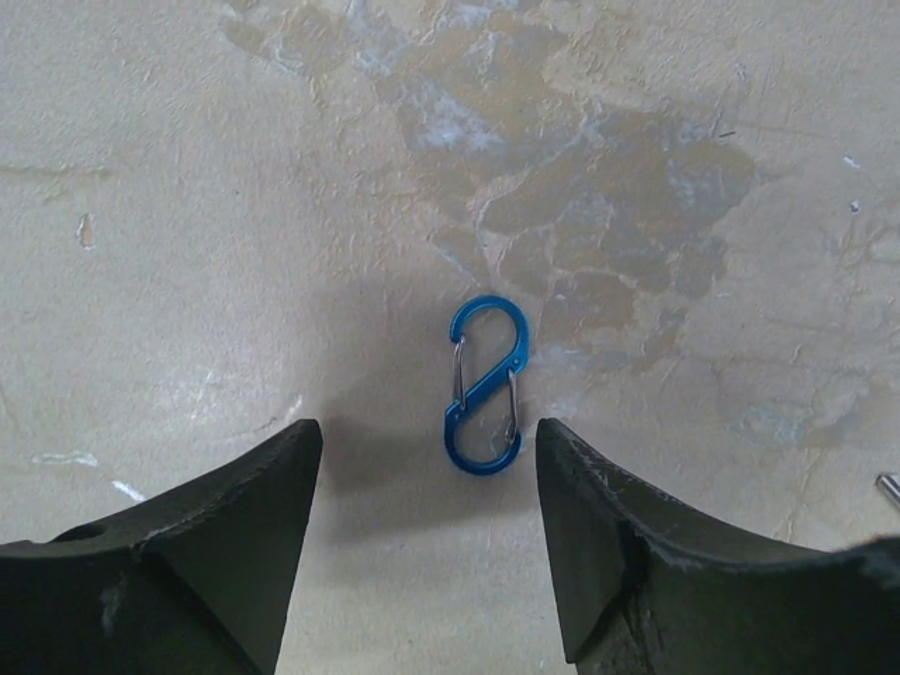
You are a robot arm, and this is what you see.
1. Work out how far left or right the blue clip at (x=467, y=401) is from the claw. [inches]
Approximately 0.4 in right.
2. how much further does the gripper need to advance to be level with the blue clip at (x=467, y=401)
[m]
Around 0.013 m to go.
